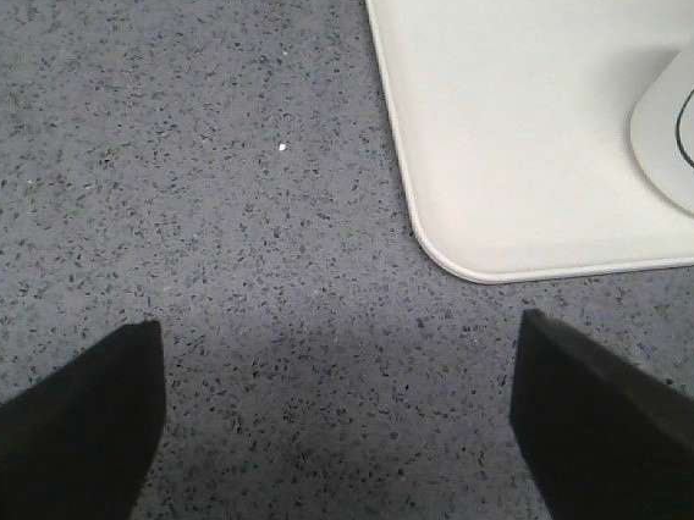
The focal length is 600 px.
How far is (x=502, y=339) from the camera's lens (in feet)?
0.873

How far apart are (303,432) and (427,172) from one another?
0.135 metres

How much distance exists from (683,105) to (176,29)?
9.82 inches

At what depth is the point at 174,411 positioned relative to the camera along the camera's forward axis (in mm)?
237

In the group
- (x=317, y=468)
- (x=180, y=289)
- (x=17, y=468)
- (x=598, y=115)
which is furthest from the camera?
(x=598, y=115)

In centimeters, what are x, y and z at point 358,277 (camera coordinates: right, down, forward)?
(0.5, 0.8, 26.9)

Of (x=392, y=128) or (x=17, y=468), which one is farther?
(x=392, y=128)

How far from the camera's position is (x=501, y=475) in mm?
244

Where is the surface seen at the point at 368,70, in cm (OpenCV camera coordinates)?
(1.2, -10.2, 31.6)

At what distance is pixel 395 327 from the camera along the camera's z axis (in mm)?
262

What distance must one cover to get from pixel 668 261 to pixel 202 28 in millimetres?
260

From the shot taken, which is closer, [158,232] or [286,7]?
[158,232]

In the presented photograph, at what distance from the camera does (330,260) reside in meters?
0.270

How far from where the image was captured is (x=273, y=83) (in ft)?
1.001

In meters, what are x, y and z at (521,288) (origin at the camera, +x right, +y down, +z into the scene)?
(0.079, 0.013, 0.277)

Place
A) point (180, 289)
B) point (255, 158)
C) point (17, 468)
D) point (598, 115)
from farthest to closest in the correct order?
point (598, 115) > point (255, 158) > point (180, 289) > point (17, 468)

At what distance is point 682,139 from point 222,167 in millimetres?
212

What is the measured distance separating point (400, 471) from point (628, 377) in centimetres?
16.9

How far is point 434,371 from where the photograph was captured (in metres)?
0.257

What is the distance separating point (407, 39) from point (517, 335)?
17.1 cm

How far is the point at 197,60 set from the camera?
1.001ft

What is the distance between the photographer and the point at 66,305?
0.813ft

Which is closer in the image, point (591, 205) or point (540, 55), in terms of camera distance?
point (591, 205)
